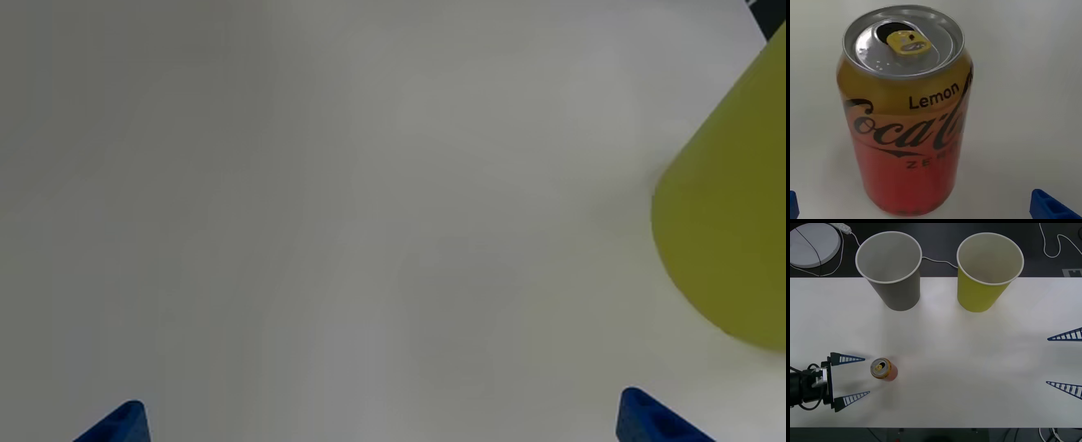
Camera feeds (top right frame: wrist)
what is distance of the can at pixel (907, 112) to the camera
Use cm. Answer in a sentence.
The can at pixel (907, 112) sits 13.5 cm from the camera.
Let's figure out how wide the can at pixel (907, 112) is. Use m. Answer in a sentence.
Edge to edge, the can at pixel (907, 112) spans 0.062 m.
